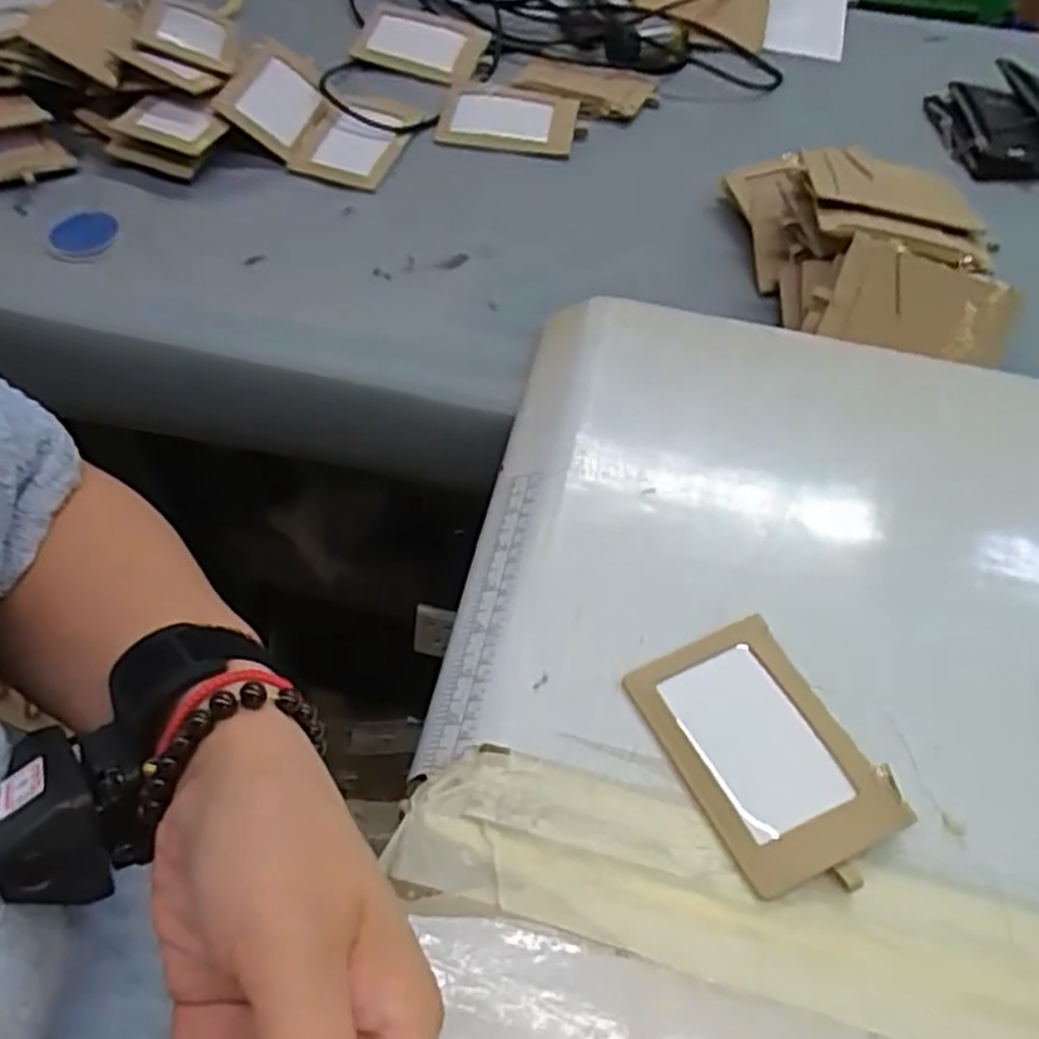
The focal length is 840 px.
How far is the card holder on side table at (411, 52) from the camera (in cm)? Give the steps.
Endpoints: (361, 29), (479, 62)
Physical span ≈ 11.0 cm
Span in the image = √((479 − 361)² + (62 − 29)²) = 123 px
Distance = focal length × physical span ÷ span in the image = 840 × 11.0 ÷ 123 = 75.1 cm
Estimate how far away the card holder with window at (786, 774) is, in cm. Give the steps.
Endpoints: (696, 641), (853, 889)
Physical span ≈ 12.8 cm
Span in the image = √((853 − 696)² + (889 − 641)²) = 294 px
Distance = focal length × physical span ÷ span in the image = 840 × 12.8 ÷ 294 = 36.6 cm
